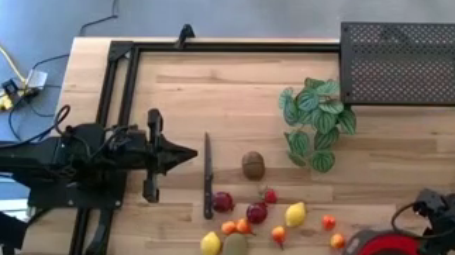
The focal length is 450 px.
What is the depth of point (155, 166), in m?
0.859
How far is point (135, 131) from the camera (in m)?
0.823
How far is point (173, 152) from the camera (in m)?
0.894
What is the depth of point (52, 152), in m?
0.856
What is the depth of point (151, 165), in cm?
86.0
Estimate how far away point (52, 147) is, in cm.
86.1
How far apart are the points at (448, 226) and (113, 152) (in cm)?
62.1
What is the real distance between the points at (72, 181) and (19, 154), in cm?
11.1
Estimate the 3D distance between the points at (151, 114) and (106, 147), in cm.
11.1
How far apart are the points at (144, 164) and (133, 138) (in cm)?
6.1
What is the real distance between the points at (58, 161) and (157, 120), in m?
0.195
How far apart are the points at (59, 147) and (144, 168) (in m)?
0.165
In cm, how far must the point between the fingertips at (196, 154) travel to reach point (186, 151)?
2.0
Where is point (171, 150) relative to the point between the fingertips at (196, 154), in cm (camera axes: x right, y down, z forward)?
-4.7, -0.9, -1.4
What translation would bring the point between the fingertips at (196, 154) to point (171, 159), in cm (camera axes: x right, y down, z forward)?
-4.5, 0.9, -2.2
